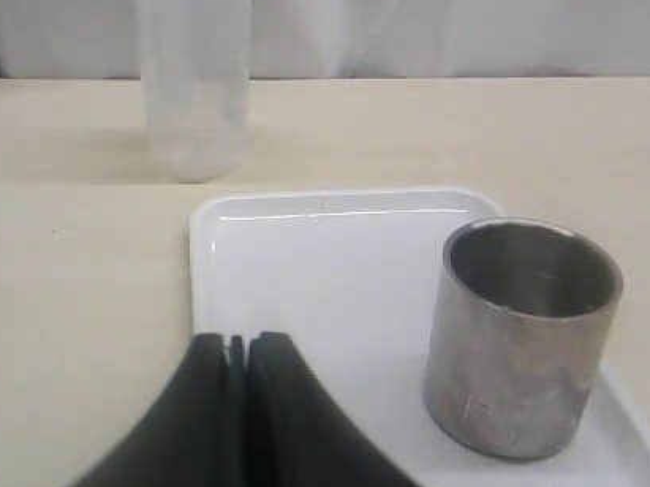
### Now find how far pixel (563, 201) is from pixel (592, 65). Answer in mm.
227 mm

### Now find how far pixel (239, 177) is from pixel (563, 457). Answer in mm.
277 mm

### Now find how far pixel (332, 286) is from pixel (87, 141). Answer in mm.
240 mm

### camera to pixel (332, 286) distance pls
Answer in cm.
44.3 cm

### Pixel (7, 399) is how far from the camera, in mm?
360 mm

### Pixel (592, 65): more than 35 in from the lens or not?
no

